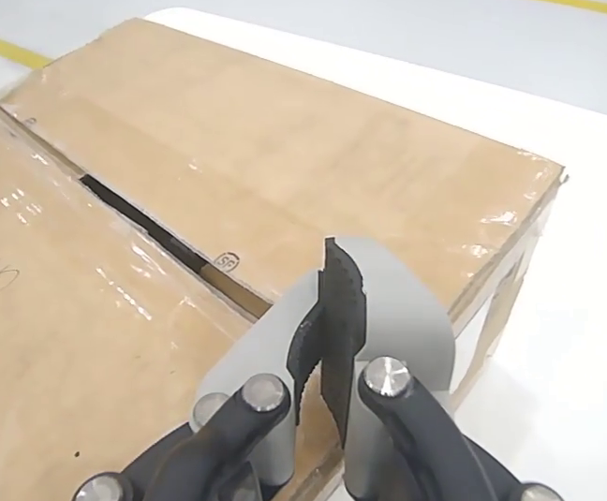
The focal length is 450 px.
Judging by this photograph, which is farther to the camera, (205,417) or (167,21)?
(167,21)

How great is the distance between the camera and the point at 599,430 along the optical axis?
25.3 cm

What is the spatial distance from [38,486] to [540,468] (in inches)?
9.89

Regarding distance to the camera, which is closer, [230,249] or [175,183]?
[230,249]

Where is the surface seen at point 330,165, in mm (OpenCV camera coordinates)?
(9, -35, 193)

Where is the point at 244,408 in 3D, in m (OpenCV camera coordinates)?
(-0.012, 0.029, 0.082)

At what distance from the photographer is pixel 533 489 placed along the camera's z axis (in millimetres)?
68

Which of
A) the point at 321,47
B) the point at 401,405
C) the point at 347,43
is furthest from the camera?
the point at 347,43

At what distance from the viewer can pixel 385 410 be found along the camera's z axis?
7.9 centimetres

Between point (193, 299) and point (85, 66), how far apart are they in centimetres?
21.3

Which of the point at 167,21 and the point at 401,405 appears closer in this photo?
the point at 401,405

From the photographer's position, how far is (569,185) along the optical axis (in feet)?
1.252

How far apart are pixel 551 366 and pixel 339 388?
0.233m

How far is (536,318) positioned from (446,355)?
24.8 cm

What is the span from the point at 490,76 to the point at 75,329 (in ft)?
5.616

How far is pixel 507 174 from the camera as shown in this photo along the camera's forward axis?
0.566ft

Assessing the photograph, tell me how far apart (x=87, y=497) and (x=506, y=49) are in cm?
196.2

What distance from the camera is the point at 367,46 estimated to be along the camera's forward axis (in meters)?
1.819

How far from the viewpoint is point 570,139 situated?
0.420 meters

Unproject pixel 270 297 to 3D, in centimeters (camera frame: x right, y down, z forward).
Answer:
(-1.3, 1.6, 15.2)

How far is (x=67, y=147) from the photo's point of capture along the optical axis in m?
0.236

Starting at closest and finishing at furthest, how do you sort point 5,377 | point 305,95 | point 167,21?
point 5,377, point 305,95, point 167,21

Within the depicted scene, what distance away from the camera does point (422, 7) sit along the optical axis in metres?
1.983
